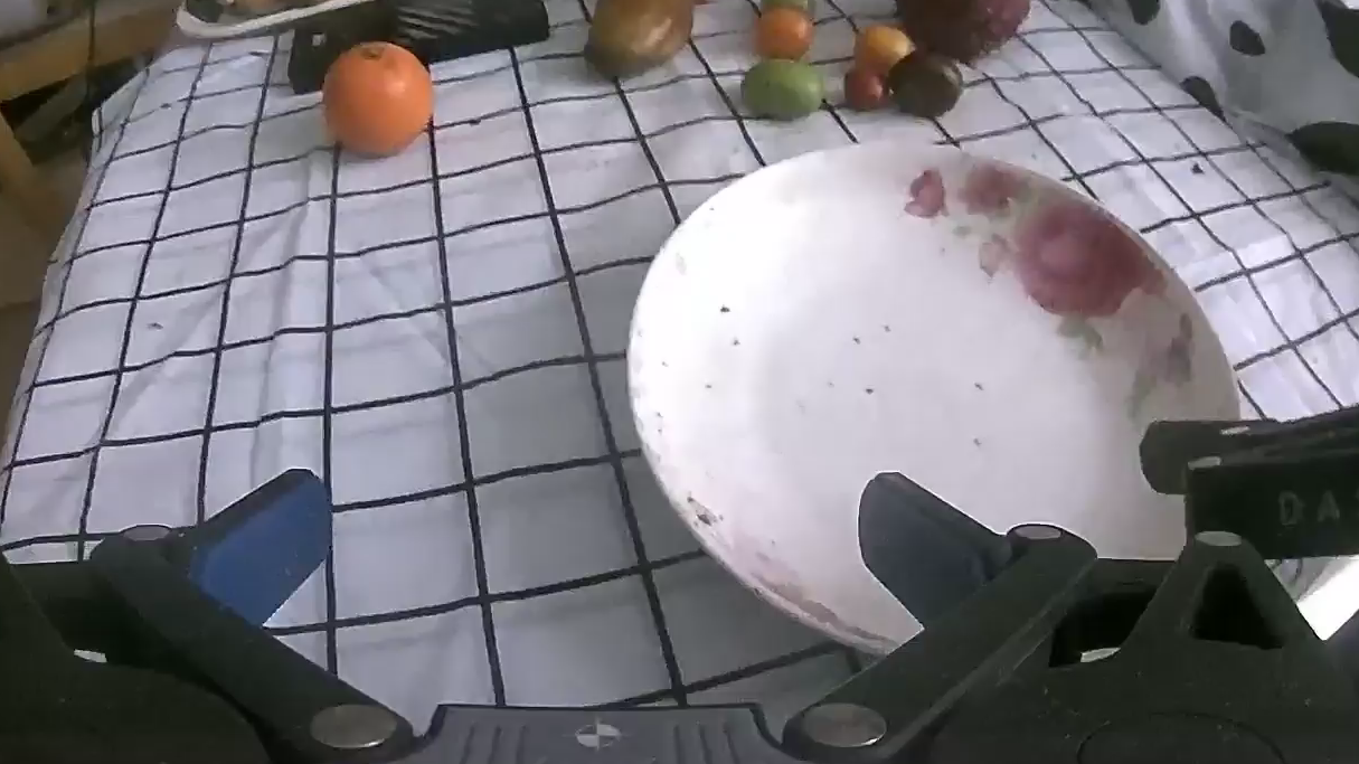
Would a person facing the camera need to reach to their left to get the big orange at (377, 98)? Answer: No
If x were measured leftward from the right edge, which of the black case at (423, 26) and the image centre would have the higher x, the centre or the object? Answer: The object
In the picture, is moving to the black case at (423, 26) from the centre a move towards or away from the left edge? Answer: Towards
